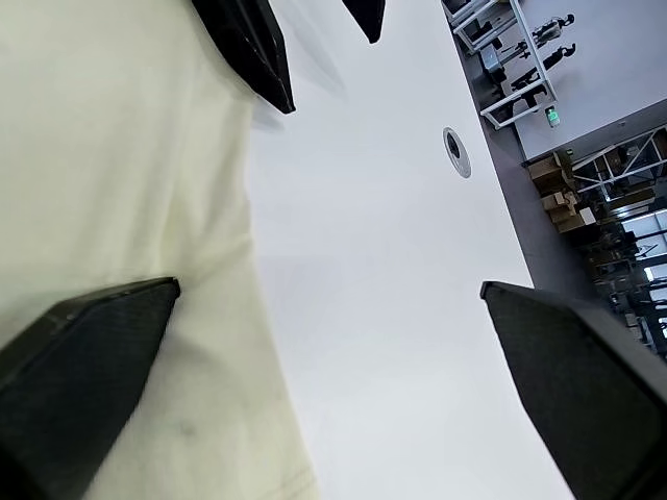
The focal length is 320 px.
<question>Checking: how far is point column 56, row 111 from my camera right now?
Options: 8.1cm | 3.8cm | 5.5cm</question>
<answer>8.1cm</answer>
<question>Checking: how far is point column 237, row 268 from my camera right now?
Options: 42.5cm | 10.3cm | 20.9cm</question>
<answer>10.3cm</answer>
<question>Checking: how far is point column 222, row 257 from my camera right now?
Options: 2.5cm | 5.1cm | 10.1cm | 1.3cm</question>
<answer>10.1cm</answer>
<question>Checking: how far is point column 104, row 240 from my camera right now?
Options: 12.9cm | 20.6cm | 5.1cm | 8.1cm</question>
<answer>8.1cm</answer>
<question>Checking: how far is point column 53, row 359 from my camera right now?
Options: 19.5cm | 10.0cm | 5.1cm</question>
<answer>5.1cm</answer>
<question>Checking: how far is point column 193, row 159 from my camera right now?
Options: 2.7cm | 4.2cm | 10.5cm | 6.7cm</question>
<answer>10.5cm</answer>
